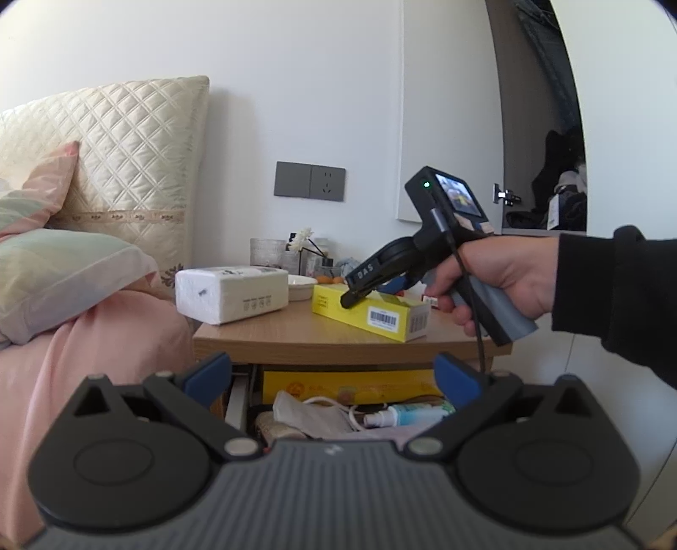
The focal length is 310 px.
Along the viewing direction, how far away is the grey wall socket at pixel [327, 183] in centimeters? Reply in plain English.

Close to 75.5 centimeters.

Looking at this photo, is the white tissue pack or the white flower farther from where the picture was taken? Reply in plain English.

The white flower, by depth.

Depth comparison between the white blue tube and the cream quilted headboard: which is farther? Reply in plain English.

The cream quilted headboard lies farther out.

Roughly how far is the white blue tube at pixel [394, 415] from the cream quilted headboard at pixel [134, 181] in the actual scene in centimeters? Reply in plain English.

Best guess: 63.7 centimeters.

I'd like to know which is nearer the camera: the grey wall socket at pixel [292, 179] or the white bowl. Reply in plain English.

The white bowl, I think.

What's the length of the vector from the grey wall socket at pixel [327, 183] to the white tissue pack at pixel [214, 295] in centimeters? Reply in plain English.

50.6 centimeters or so.

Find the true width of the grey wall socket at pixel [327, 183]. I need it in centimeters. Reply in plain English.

I'd say 8.6 centimeters.

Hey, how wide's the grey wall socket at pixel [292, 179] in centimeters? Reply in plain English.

roughly 8.5 centimeters

